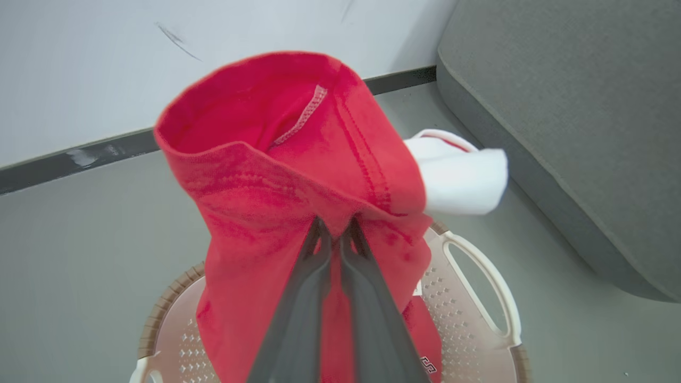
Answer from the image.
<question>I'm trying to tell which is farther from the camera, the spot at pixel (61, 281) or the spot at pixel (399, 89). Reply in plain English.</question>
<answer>The spot at pixel (399, 89) is farther.</answer>
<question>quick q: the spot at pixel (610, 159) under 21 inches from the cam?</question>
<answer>Yes.</answer>
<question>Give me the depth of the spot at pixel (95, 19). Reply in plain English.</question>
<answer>Looks like 10.6 inches.</answer>
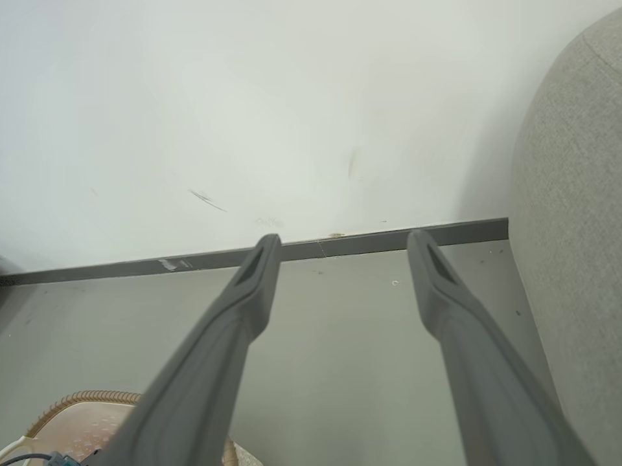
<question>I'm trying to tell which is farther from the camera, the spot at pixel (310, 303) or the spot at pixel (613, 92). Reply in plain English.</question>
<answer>The spot at pixel (310, 303) is farther.</answer>
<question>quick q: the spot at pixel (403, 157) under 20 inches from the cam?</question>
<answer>Yes.</answer>
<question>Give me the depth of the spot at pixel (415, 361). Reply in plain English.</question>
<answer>Looks like 15.9 inches.</answer>
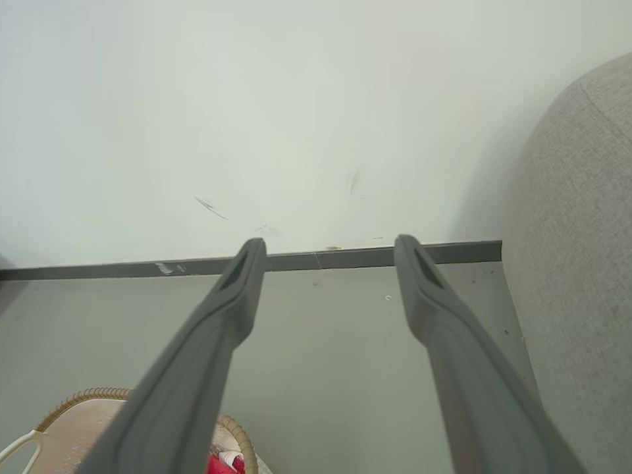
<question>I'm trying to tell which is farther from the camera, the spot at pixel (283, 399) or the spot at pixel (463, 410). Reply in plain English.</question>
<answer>The spot at pixel (283, 399) is farther.</answer>
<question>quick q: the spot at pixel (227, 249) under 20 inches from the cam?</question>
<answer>No.</answer>
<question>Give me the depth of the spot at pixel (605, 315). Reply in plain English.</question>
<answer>Looks like 7.0 inches.</answer>
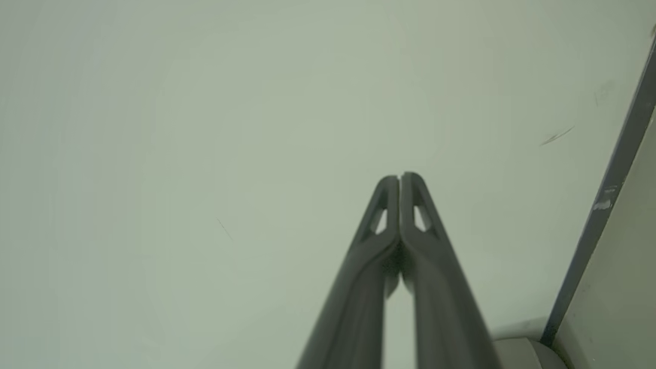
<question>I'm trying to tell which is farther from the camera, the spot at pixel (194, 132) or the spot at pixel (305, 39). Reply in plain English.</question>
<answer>The spot at pixel (194, 132) is farther.</answer>
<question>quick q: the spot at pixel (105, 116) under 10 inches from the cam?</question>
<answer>No.</answer>
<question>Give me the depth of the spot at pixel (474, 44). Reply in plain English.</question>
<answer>Looks like 19.5 inches.</answer>
